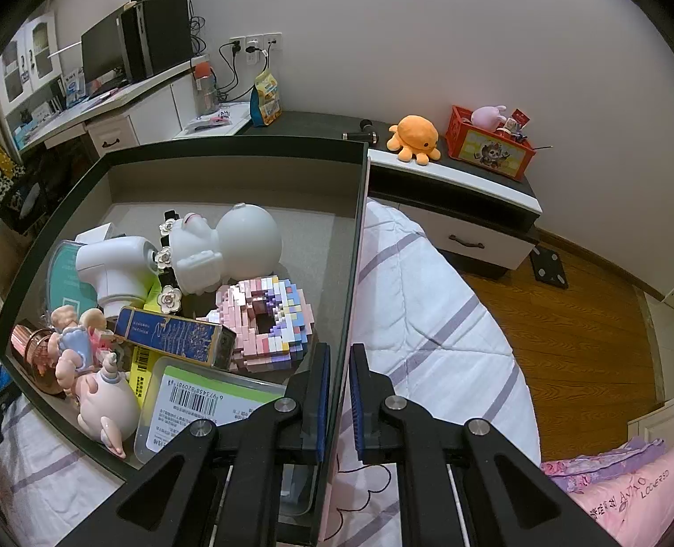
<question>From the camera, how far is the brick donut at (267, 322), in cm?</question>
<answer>About 14.3 cm.</answer>
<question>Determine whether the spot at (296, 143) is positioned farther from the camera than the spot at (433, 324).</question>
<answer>Yes.</answer>
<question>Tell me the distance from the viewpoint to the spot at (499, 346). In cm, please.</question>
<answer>About 15.8 cm.</answer>
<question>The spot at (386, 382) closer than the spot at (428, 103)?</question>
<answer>Yes.</answer>
